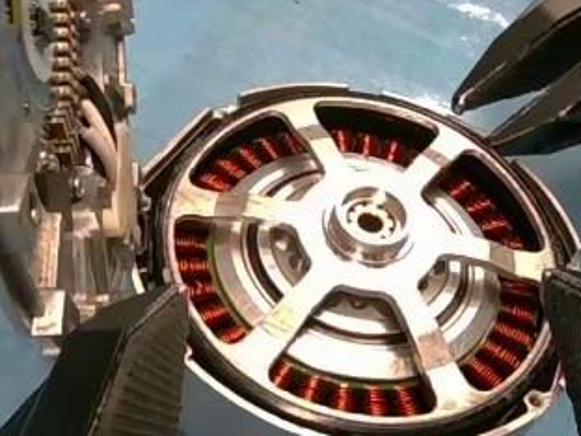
whether the spot at (10, 382) is farther from the viewer than the spot at (418, 107)
no

Does the spot at (297, 8) lie farther from the camera than the spot at (462, 312)?
yes

What's the length of the vector from the spot at (10, 382) to the spoked rotor seen at (365, 246)? Round it.
8 cm

In terms of distance from the camera, does the spot at (209, 287) exceed the spot at (578, 397)?
yes

The spoked rotor seen at (365, 246): more than 30 cm from the lens or not?
no

Tell me how far into the scene the spot at (535, 213) sits, measured from the camera. Round it.
16 cm

If I drew a straight line from the spot at (209, 287) to the spot at (535, 213), how long would it be? Round it.
7 cm

